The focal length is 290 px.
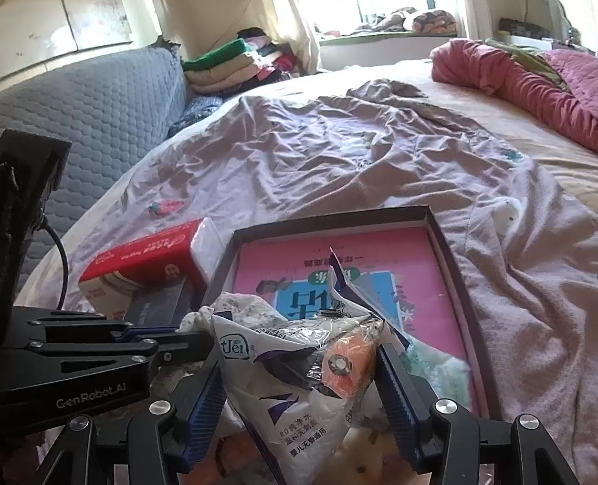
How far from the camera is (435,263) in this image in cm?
26.5

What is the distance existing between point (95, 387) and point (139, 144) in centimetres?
129.0

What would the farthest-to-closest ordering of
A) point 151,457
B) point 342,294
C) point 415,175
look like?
point 415,175
point 342,294
point 151,457

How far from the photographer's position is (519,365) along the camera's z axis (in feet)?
0.517

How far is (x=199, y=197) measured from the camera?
53.7 cm

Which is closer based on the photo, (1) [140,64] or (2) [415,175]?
(2) [415,175]

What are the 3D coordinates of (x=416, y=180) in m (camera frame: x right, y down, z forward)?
(0.169, -0.093, 0.399)

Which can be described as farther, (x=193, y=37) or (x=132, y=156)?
(x=193, y=37)

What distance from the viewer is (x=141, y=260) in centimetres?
27.0

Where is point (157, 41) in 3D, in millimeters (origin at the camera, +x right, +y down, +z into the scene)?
(-955, -1398, 1494)

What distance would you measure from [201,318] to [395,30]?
324.1 centimetres

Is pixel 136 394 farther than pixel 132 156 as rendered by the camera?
No

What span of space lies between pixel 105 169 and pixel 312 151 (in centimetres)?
80.9

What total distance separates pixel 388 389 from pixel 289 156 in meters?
0.527

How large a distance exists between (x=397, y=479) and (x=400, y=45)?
314.5cm

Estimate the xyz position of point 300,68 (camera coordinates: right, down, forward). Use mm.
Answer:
(7, -1538, 2268)

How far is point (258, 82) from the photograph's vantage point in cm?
171.8

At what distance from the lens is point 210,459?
0.423 ft

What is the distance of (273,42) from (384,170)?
245.7 centimetres

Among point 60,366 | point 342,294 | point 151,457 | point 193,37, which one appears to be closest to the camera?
point 151,457

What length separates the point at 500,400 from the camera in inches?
5.05

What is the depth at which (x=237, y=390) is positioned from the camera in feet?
0.283

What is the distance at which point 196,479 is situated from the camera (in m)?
0.122
